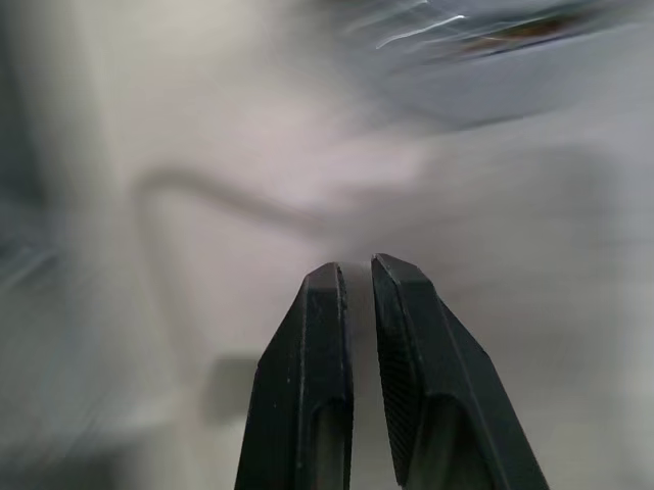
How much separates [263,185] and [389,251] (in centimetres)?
4.0

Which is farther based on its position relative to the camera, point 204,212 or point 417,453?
point 204,212

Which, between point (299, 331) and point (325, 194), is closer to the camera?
point (299, 331)

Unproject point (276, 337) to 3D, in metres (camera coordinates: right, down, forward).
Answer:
(-0.008, 0.016, 0.071)

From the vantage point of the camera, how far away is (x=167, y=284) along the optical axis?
0.365ft

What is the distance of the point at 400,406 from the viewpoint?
0.071 m

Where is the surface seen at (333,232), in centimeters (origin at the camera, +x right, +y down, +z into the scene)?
(0.3, -0.3, 11.0)

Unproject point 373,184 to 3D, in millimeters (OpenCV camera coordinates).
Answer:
(15, -17, 113)

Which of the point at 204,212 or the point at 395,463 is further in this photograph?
the point at 204,212

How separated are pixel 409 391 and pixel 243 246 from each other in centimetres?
6.3

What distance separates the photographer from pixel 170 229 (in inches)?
4.55

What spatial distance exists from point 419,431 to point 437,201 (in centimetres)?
6.4

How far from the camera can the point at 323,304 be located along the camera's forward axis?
75 mm

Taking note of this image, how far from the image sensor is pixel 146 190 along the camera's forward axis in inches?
4.71

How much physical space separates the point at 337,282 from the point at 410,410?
0.028 m

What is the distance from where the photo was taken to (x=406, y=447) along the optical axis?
68 mm

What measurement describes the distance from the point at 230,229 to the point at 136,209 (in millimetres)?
30

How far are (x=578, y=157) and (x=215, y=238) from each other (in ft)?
0.338

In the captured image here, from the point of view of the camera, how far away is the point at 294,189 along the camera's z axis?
0.377 ft

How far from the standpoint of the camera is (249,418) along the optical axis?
2.42 inches

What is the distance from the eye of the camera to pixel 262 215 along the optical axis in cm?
11.4
